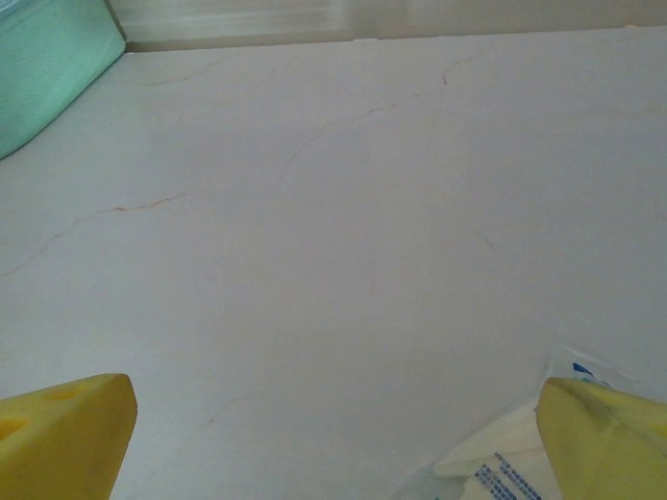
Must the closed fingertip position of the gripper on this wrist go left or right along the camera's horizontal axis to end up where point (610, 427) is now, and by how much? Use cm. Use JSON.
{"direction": "right", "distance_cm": 4.8}

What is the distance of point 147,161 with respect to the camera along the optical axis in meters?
0.299

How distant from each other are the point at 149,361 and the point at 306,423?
82mm

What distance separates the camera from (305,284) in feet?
0.688

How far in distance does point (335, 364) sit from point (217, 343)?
58 mm

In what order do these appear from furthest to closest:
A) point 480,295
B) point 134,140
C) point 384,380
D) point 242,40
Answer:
point 242,40 → point 134,140 → point 480,295 → point 384,380

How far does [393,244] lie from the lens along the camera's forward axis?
219mm

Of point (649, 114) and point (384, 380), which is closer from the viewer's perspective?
point (384, 380)

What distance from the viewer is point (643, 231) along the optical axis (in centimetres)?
20.5

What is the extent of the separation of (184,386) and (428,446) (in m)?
0.107

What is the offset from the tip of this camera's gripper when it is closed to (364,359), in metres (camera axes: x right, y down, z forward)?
(0.013, 0.015, 0.086)

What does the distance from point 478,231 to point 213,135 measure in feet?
0.678

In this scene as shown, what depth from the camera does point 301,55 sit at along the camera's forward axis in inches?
14.90

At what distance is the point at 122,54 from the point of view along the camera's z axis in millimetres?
437

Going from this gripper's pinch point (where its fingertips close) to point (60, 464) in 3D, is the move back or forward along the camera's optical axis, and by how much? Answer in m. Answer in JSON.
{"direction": "back", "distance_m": 0.023}

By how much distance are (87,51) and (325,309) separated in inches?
14.51

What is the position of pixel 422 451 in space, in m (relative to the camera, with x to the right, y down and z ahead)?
(0.034, 0.076, 0.153)

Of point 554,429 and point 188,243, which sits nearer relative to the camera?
point 554,429

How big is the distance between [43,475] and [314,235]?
17.4 centimetres

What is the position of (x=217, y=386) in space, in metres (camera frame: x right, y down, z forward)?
(-0.050, 0.060, 0.180)

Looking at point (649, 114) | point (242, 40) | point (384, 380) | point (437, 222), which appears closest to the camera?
point (384, 380)

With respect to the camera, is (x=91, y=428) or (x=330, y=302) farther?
(x=330, y=302)

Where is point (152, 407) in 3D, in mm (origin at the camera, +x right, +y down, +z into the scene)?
(-78, 69, 177)

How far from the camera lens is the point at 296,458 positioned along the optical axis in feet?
0.516

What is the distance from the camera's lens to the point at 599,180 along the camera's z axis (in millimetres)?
230

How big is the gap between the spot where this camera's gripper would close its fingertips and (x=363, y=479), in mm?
76

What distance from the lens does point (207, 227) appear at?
0.246m
